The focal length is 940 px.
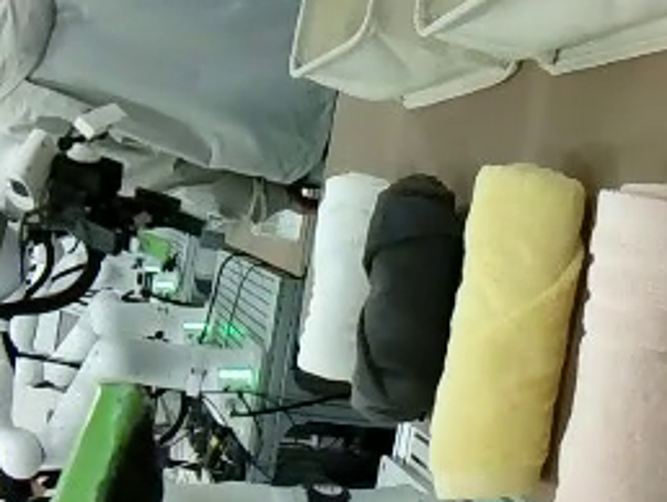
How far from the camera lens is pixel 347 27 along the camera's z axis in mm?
982

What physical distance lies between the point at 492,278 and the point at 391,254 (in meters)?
0.201

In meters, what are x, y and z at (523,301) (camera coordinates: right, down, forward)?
(0.119, 0.033, 0.586)

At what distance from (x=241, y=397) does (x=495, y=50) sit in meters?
1.676

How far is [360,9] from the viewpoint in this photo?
0.981 meters

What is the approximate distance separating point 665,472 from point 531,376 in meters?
0.166

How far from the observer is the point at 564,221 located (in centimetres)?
59.4

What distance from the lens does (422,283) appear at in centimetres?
77.8

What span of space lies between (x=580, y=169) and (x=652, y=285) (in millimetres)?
214

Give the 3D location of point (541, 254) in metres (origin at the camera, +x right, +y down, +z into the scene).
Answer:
(0.132, 0.003, 0.588)

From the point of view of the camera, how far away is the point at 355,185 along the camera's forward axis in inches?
37.26

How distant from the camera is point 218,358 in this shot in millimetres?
2291

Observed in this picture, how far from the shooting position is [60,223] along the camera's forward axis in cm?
103.6

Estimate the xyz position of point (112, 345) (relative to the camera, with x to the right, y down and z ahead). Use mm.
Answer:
(-537, 233, 2237)

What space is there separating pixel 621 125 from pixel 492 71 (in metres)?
0.205

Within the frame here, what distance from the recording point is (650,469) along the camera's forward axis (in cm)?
43.1

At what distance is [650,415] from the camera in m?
0.430
